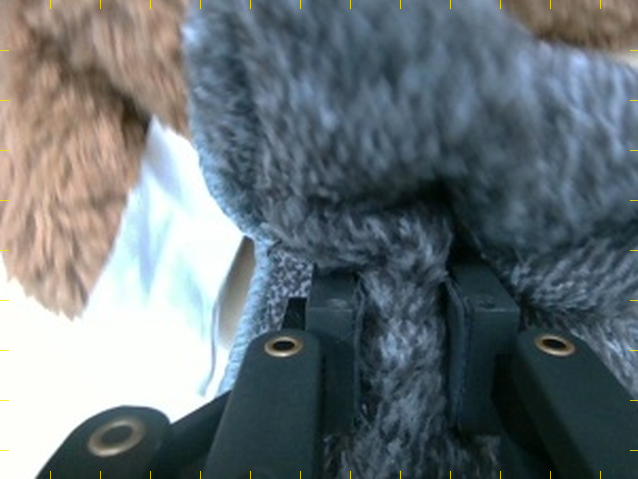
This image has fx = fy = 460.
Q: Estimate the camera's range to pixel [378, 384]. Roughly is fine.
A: 0.08 m.
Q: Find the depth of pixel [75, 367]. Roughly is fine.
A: 0.16 m.
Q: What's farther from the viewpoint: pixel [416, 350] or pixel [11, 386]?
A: Pixel [11, 386].
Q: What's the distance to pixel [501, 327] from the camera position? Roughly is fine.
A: 0.07 m.
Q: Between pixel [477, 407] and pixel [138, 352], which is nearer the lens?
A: Pixel [477, 407].
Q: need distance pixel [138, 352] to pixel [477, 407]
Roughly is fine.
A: 0.12 m.
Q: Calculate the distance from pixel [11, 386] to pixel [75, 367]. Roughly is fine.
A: 0.02 m.
